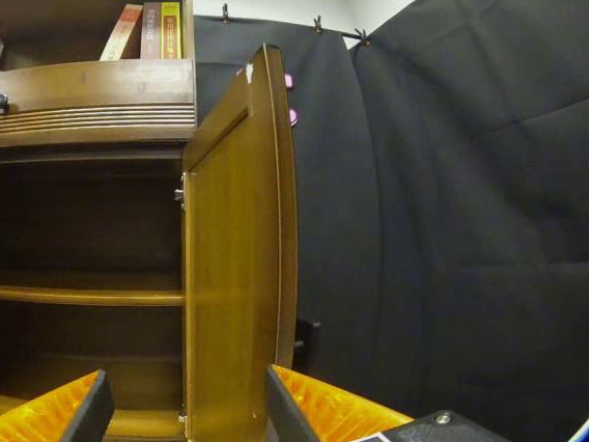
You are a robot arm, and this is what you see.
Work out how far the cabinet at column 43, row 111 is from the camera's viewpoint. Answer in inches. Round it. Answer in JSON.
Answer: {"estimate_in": 13}
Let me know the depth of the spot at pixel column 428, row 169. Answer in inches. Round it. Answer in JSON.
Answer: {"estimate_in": 37}
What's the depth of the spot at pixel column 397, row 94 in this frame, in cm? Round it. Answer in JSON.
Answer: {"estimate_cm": 104}
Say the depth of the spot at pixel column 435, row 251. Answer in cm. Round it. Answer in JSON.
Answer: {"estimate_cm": 92}
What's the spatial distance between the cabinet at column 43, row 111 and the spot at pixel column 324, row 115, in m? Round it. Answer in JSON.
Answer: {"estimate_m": 0.91}
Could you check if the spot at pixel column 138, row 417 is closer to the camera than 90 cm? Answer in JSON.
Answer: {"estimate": true}
